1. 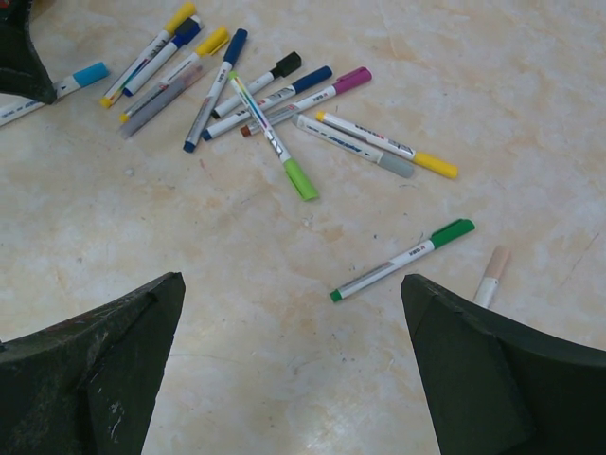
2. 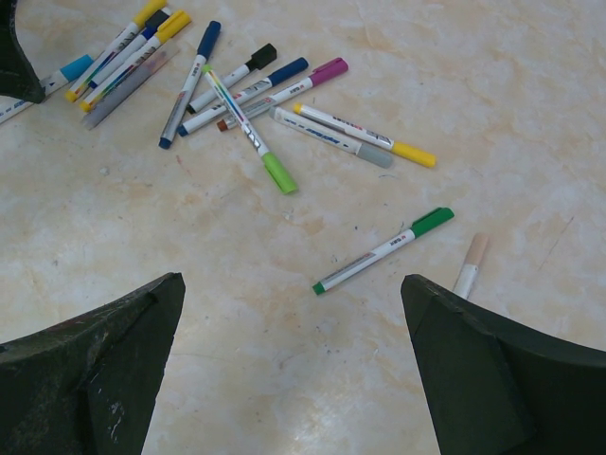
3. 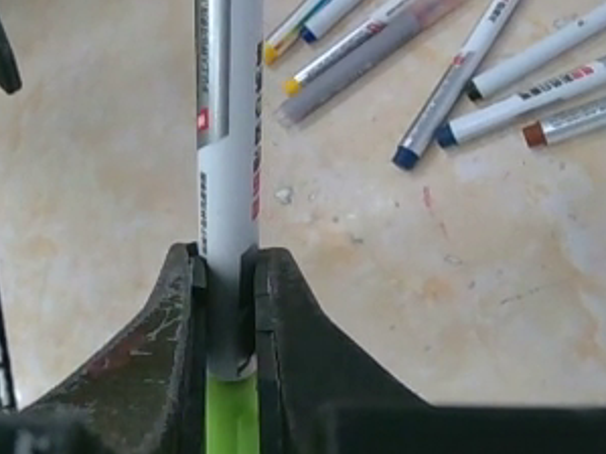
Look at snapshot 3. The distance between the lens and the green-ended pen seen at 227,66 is 11.8 cm.
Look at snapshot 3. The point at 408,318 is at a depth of 32.8 cm.
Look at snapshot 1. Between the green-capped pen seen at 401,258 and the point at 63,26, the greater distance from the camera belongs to the point at 63,26.
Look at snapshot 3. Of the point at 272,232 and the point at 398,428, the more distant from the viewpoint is the point at 272,232.
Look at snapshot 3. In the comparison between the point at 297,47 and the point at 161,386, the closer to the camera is the point at 161,386.
